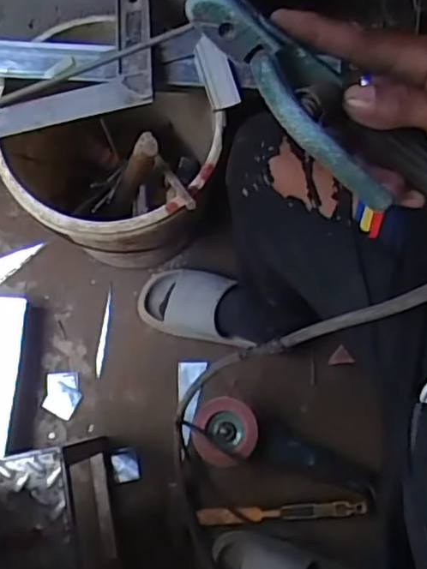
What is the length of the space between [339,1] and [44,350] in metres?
0.899

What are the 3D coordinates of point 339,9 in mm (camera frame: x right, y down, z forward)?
(260, -568, 1235)

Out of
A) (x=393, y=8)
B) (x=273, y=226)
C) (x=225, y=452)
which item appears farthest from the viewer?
(x=393, y=8)

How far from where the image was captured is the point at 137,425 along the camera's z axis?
1047 mm

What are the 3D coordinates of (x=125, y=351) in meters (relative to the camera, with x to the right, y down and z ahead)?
(-0.149, 0.113, 1.046)

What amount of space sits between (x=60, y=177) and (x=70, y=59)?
203 millimetres

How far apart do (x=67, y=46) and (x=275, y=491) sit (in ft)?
2.436

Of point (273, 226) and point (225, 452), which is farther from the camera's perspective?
point (225, 452)

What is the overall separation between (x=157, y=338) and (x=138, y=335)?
1.28 inches

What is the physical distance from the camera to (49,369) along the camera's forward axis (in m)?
1.053

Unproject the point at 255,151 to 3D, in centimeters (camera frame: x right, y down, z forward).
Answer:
(4.0, -12.6, 57.0)

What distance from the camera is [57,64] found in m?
0.754

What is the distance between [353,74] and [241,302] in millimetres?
655

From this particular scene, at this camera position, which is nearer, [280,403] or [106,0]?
[106,0]

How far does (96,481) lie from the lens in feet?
3.367

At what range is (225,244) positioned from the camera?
42.75 inches

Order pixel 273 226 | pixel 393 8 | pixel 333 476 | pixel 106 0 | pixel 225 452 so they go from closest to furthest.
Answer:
pixel 273 226
pixel 106 0
pixel 225 452
pixel 333 476
pixel 393 8

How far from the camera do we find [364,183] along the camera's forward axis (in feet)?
1.067

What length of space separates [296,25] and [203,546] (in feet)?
2.758

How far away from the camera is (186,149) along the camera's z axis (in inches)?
42.56

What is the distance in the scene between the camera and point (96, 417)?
1.039m

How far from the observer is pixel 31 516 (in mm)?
722

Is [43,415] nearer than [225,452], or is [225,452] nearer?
[225,452]
